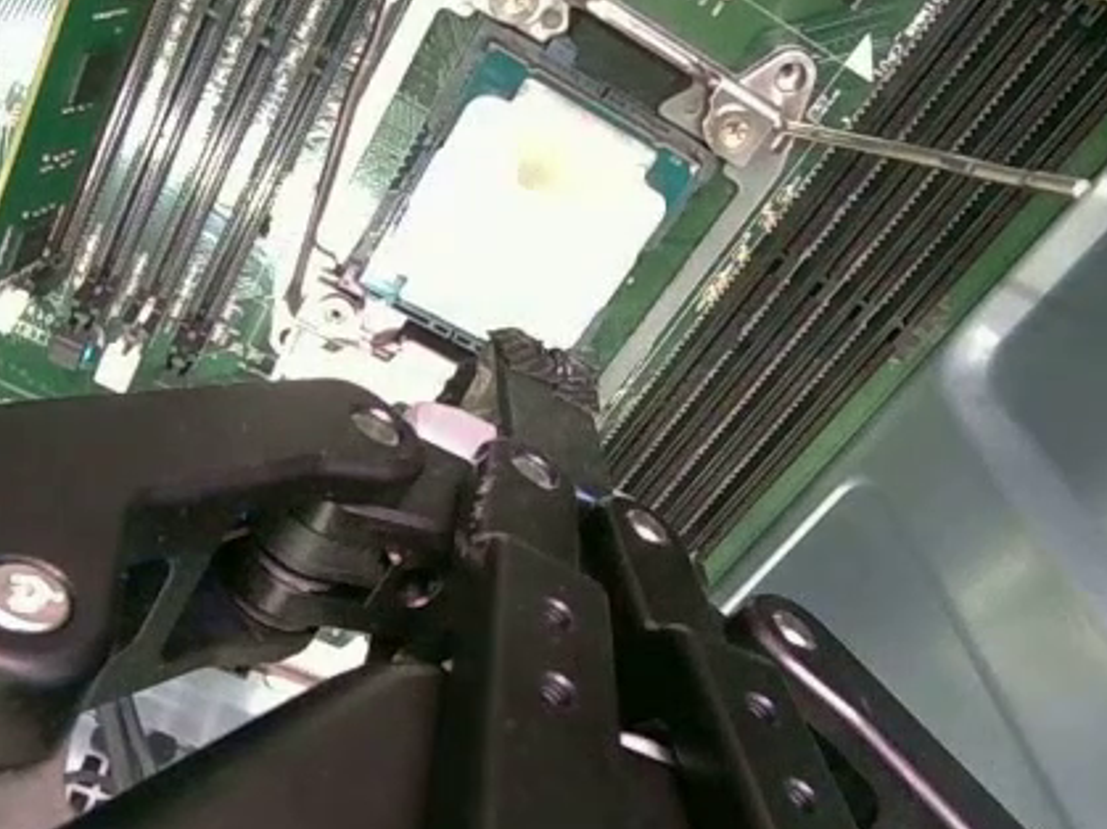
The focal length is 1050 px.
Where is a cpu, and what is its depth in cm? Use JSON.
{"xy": [532, 209], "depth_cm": 19.6}
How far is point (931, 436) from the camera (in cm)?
21.3
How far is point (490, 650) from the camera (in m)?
0.082
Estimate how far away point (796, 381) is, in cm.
22.3
